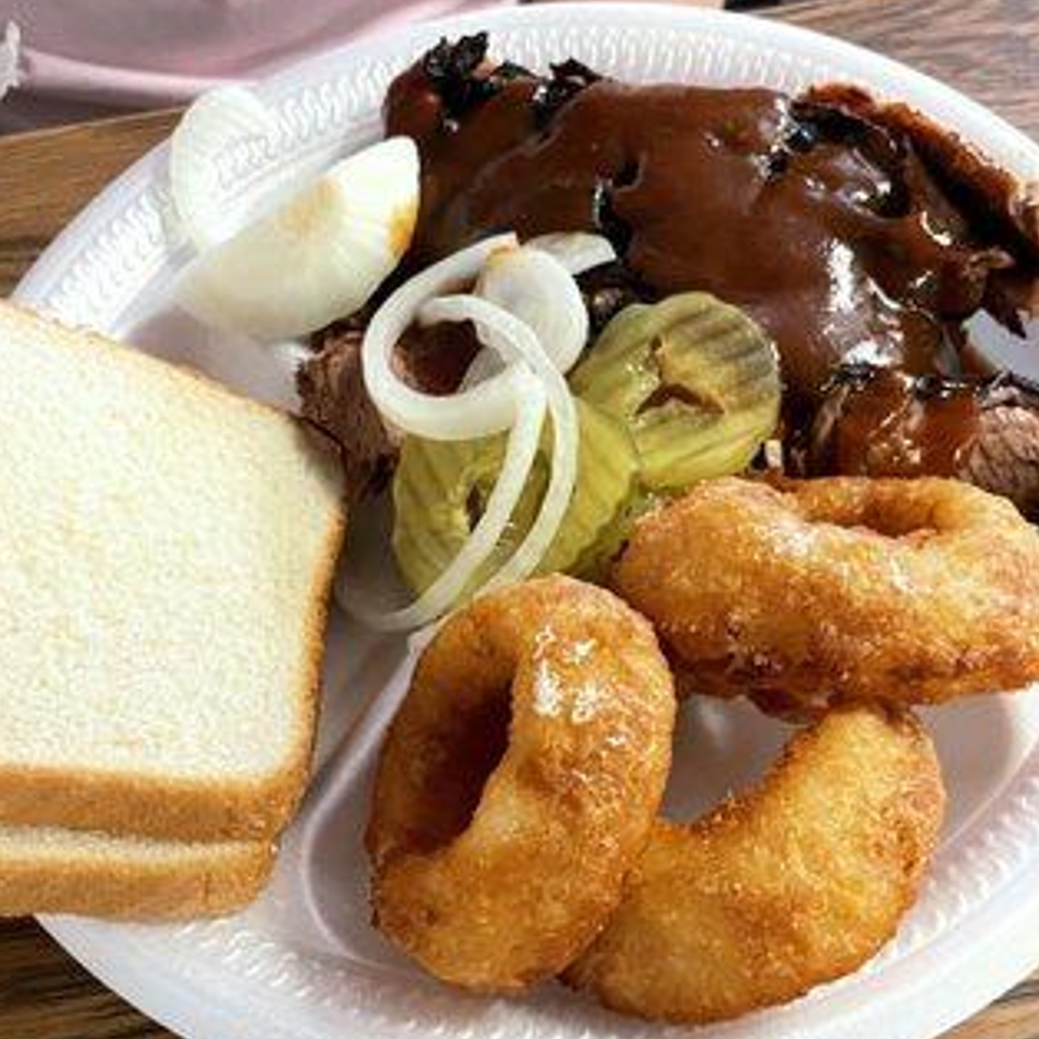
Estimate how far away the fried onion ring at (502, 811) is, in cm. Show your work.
Opposite edges: (518, 583), (515, 992)
Actual span ≈ 7.5 cm
Span in pixels = √((518 - 515)² + (992 - 583)²) = 409 px
Focal length ≈ 1590 px
Distance = focal length × actual span / span in pixels = 1590 × 7.5 / 409 = 29.2 cm
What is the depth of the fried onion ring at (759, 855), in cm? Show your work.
Opposite edges: (567, 982), (931, 738)
Actual span ≈ 8.0 cm
Span in pixels = √((931 - 567)² + (982 - 738)²) = 438 px
Distance = focal length × actual span / span in pixels = 1590 × 8.0 / 438 = 29.0 cm
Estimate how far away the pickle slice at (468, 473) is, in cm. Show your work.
Opposite edges: (391, 515), (635, 479)
Actual span ≈ 5.3 cm
Span in pixels = √((635 - 391)² + (515 - 479)²) = 247 px
Distance = focal length × actual span / span in pixels = 1590 × 5.3 / 247 = 34.1 cm
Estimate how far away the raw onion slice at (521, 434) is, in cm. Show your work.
Opposite edges: (470, 296), (529, 575)
Actual span ≈ 6.1 cm
Span in pixels = √((529 - 470)² + (575 - 296)²) = 285 px
Distance = focal length × actual span / span in pixels = 1590 × 6.1 / 285 = 34.0 cm
